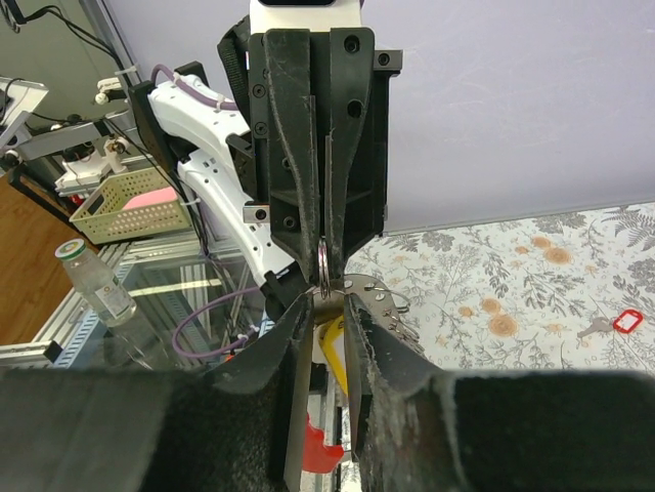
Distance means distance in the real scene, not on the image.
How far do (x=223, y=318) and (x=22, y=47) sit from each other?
2207mm

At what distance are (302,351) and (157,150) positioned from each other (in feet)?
1.596

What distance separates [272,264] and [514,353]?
343mm

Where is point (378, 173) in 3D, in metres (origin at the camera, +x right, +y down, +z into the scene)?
(0.025, -0.040, 0.211)

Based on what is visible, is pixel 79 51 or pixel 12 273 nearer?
pixel 12 273

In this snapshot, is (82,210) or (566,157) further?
(82,210)

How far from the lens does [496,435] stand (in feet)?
0.102

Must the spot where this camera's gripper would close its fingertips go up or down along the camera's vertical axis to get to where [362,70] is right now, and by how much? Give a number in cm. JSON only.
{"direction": "up", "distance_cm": 10.1}

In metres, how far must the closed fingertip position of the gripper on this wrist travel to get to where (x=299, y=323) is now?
0.038

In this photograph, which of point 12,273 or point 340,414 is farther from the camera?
point 12,273

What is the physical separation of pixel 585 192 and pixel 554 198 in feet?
0.194

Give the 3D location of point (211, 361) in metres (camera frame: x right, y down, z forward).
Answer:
(-0.189, 0.175, 0.631)

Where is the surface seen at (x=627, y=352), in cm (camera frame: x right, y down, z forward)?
(37.9, 12.9, 50.5)

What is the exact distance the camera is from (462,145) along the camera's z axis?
736 millimetres

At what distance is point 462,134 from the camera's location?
0.724 meters

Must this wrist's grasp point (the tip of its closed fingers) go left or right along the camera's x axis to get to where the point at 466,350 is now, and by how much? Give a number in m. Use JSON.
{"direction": "right", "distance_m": 0.188}

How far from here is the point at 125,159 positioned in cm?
130.3

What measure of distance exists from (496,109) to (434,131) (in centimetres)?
11.0

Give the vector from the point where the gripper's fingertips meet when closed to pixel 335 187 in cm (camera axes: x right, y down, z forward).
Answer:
(0.2, -4.4, 0.9)

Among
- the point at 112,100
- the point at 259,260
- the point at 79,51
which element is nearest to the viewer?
the point at 259,260

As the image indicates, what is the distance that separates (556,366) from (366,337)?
1.680 feet

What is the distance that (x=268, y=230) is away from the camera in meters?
0.526

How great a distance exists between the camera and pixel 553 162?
74.7 cm

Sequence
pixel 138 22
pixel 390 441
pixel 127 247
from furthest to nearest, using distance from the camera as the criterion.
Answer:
pixel 127 247, pixel 138 22, pixel 390 441

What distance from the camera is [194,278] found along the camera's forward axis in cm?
81.3

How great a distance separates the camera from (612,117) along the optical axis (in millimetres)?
690

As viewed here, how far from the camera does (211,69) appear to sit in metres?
0.665
